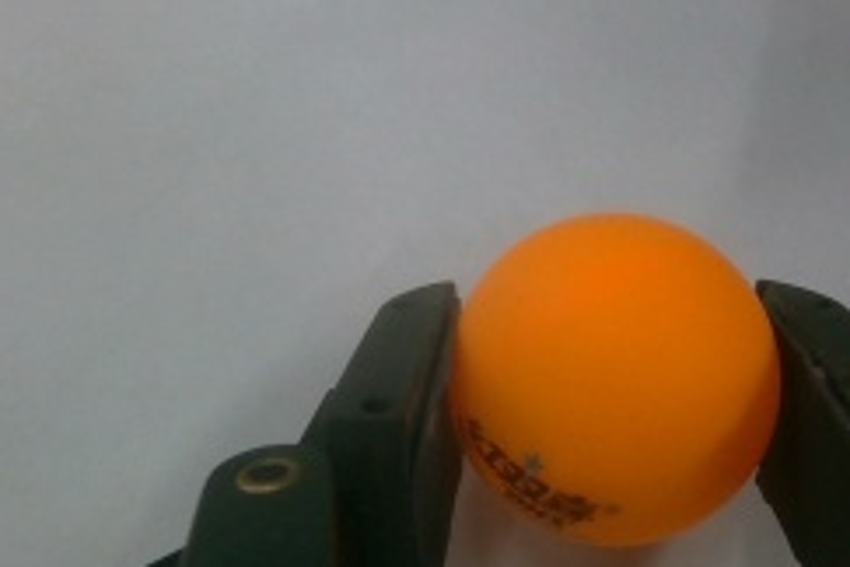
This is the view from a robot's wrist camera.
Can you estimate how wide the orange ball actually is? No need to be exact.
32mm
please estimate depth for the orange ball
No need to be exact.
67mm
